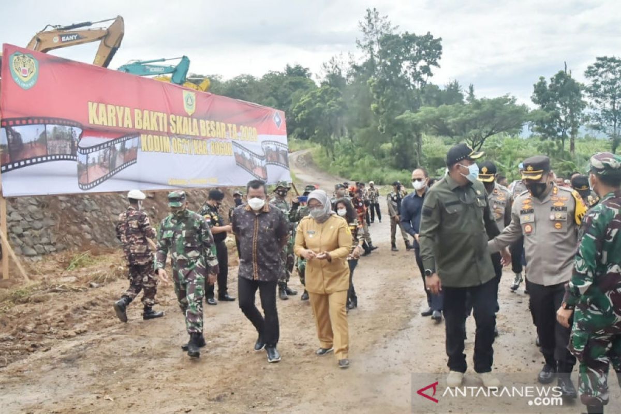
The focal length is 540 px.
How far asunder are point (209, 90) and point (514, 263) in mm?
50825

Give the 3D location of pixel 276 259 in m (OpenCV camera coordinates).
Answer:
(-0.36, 0.56, 5.77)

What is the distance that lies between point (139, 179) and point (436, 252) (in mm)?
9547

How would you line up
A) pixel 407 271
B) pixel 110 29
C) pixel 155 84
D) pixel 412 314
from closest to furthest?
pixel 412 314 < pixel 407 271 < pixel 155 84 < pixel 110 29

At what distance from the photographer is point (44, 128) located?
33.5 feet

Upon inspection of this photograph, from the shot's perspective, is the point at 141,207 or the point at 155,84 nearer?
the point at 141,207

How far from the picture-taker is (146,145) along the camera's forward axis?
42.6 ft

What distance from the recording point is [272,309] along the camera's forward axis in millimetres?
5820

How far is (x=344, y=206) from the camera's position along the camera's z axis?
24.0 ft

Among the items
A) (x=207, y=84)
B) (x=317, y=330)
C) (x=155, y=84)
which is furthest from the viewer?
(x=207, y=84)

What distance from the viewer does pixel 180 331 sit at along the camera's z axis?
7.18 meters

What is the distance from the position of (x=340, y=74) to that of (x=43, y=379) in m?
52.8

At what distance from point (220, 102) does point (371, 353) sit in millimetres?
11944

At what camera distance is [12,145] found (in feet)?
31.3

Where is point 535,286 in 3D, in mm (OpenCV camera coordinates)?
(1879, 667, 4496)

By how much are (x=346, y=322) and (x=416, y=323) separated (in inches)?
71.4

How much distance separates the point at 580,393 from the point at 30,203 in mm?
11718

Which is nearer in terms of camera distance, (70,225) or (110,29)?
(70,225)

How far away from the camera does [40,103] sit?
10.2 m

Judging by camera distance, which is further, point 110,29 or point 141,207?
point 110,29

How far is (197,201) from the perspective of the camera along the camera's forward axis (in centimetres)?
1797

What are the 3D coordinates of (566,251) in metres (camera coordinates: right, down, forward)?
(2.08, 0.36, 4.37)

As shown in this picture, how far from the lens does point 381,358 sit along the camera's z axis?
5.66 metres
